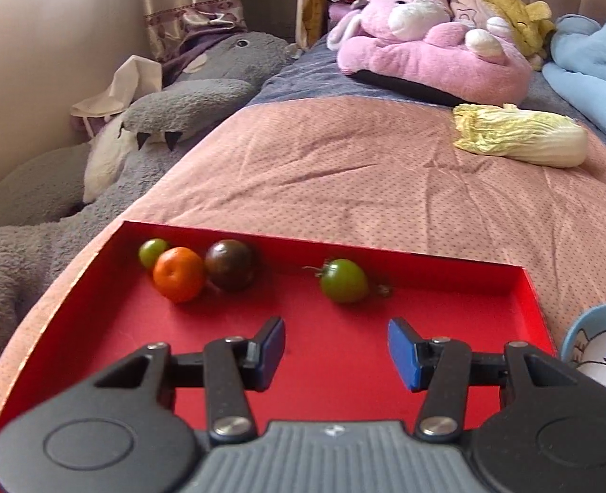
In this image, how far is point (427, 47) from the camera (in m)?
0.503

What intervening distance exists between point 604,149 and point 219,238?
0.593 metres

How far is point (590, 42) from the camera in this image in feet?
1.856

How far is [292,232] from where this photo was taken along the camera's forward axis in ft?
1.018

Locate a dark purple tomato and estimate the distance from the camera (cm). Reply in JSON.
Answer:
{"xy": [231, 265], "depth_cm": 24.4}

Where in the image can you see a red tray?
[450,336]

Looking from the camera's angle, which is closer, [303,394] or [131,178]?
[303,394]

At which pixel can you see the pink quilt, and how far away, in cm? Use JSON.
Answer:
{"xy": [378, 175], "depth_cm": 37.6}

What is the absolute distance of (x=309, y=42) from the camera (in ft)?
4.017

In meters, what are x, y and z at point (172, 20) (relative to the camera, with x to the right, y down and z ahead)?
(-0.563, -0.921, 1.174)

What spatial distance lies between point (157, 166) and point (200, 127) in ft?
0.451

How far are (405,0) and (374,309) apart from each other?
61.2cm

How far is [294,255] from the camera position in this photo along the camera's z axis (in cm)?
26.4

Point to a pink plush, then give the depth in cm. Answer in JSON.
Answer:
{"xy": [431, 51], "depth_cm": 49.6}

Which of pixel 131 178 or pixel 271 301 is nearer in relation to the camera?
pixel 271 301

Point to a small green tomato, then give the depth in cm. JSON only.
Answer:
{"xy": [152, 251], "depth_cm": 26.1}

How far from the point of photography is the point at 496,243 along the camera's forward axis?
30.2cm

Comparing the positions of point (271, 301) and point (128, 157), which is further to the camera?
point (128, 157)

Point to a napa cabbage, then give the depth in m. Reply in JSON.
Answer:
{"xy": [521, 139], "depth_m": 0.393}

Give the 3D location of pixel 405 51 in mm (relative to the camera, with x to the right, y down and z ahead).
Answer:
(169, -334, 520)

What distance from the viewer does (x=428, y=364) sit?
0.100m

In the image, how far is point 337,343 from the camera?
230 mm

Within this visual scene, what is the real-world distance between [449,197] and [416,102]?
0.255 metres
